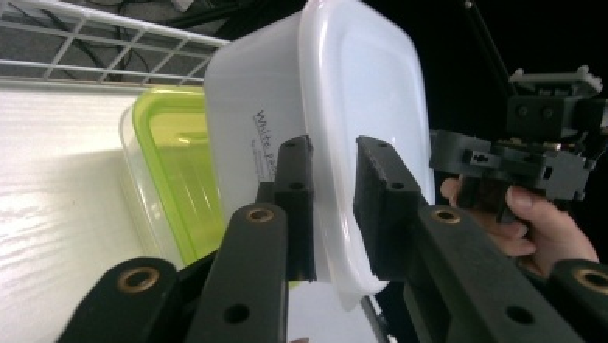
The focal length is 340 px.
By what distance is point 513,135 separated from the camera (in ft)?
0.885

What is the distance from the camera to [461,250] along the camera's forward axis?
0.060 m

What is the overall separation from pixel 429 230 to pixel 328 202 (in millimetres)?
46

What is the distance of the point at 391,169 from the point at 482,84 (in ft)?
2.986

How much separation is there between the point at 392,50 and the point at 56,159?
169mm

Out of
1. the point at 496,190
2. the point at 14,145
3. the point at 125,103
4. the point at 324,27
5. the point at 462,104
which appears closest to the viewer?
the point at 324,27

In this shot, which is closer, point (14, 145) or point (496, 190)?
point (14, 145)

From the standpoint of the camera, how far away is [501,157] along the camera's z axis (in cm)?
20.6

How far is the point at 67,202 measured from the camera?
155 millimetres

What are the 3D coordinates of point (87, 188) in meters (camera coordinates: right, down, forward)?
(-0.104, 0.008, 0.164)

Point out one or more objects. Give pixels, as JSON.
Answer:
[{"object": "green lid", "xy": [174, 160]}, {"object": "white container", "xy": [355, 89]}]

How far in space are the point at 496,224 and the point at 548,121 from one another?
3.34 inches

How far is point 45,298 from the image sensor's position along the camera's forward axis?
13.6cm

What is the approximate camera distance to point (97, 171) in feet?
0.560

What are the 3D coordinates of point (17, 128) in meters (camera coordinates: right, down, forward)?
(-0.128, -0.019, 0.153)

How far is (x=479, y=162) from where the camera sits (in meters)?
0.203

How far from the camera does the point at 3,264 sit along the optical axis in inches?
5.16

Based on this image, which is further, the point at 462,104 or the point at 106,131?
the point at 462,104
